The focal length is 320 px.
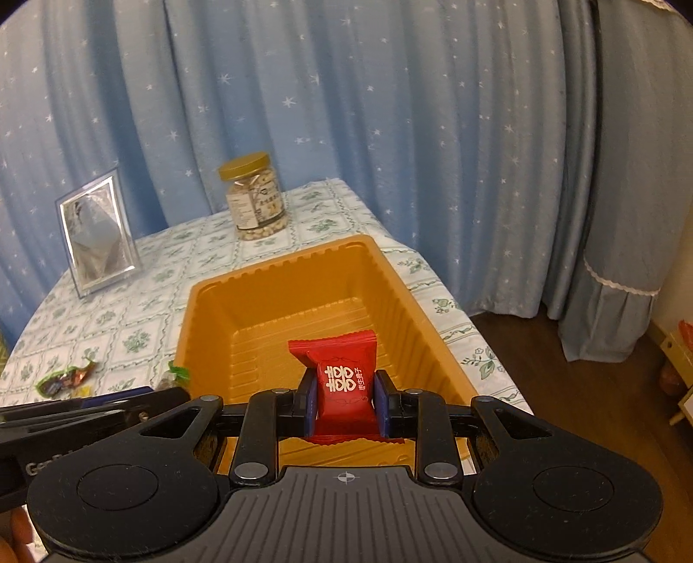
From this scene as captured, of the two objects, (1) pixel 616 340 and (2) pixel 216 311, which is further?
(1) pixel 616 340

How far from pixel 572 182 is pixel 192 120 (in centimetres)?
120.2

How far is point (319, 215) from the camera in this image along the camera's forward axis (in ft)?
1.913

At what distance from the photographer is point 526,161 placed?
90.9 centimetres

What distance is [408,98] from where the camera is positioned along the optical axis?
0.748m

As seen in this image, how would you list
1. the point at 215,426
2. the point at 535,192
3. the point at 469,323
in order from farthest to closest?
the point at 535,192 > the point at 469,323 > the point at 215,426

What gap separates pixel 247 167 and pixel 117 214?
27.9 cm

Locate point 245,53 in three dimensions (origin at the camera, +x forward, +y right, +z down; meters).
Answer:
(0.592, -0.242, -0.597)

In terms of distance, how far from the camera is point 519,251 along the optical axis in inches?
44.19

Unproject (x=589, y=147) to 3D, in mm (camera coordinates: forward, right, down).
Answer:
(763, 815, -507)

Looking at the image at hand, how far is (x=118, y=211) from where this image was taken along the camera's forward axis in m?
0.491

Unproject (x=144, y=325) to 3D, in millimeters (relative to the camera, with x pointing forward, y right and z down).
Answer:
(411, -295, 38)

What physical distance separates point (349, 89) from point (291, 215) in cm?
41.3

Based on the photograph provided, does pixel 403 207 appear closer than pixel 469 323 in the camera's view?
No

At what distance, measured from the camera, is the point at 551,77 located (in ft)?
2.231

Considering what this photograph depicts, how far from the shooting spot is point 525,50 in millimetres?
672

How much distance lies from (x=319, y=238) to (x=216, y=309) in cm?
22.1

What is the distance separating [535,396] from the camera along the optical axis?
101.0 centimetres

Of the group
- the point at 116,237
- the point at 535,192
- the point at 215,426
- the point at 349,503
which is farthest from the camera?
the point at 535,192

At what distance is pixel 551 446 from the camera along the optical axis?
0.058m

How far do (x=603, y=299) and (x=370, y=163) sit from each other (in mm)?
921

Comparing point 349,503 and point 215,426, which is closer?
point 349,503

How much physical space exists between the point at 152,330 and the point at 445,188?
2.594 feet
